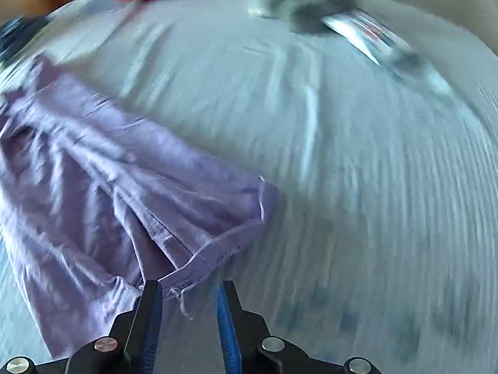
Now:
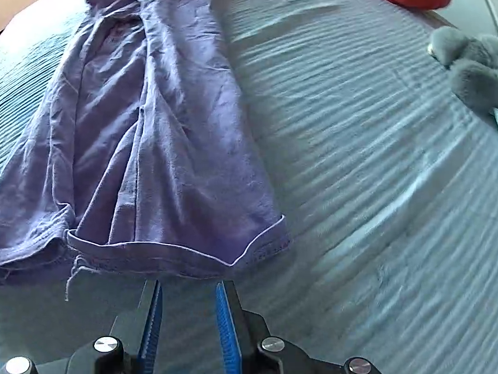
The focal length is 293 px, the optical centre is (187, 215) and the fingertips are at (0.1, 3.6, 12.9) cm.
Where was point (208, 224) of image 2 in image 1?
[226, 212]
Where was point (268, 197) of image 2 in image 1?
[243, 175]
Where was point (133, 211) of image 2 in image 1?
[175, 239]
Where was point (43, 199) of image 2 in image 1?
[86, 293]
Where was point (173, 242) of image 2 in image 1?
[219, 235]
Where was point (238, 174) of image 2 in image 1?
[215, 176]
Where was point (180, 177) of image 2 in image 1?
[187, 198]
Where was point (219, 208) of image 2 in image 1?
[224, 200]
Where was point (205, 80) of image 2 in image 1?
[135, 135]
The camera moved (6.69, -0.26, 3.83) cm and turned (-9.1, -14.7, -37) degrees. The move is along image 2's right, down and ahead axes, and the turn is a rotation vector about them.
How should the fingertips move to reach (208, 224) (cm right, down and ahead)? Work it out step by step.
Match in image 1: (226, 212)
Lens distortion: small
With the camera's turn undone = (226, 212) rotated by (9.1, 14.7, 37) degrees = (311, 217)
Shift in x = 311 − 208 = 103 px
Pixels from centre = 311 − 187 = 124 px
Depth = (focal length × move right − pixels from centre × move ahead) ÷ shift = (293 × 6.69 − 124 × 3.83) ÷ 103 = (1960.17 − 474.92) ÷ 103 = 1485.25 ÷ 103 = 14.4 cm
Right of the camera = (x − centre x) × depth ÷ focal length = (208 − 187) × 14.4 ÷ 293 = 1.0 cm
Down from the camera = (y − centre y) × depth ÷ focal length = (224 − 215) × 14.4 ÷ 293 = 0.4 cm
From the fingertips = (right, down, depth) − fingertips = (1.0, 0.4, 14.4) − (0.1, 3.6, 12.9) = (0.9, -3.2, 1.5) cm
Would the fingertips close on that exact spot? no
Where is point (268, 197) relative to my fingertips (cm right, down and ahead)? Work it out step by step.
Match in image 1: (243, 175)
Lens distortion: small
With the camera's turn undone = (243, 175) rotated by (9.1, 14.7, 37) degrees = (355, 196)
Shift in x = 355 − 268 = 87 px
Pixels from centre = 355 − 187 = 168 px
Depth = (focal length × move right − pixels from centre × move ahead) ÷ shift = (293 × 6.69 − 168 × 3.83) ÷ 87 = (1960.17 − 643.44) ÷ 87 = 1316.73 ÷ 87 = 15.1 cm
Right of the camera ≈ 4.4 cm
Down from the camera ≈ -0.9 cm
From the fingertips = (right, down, depth) − fingertips = (4.4, -0.9, 15.1) − (0.1, 3.6, 12.9) = (4.3, -4.5, 2.2) cm
Would the fingertips close on that exact spot? no
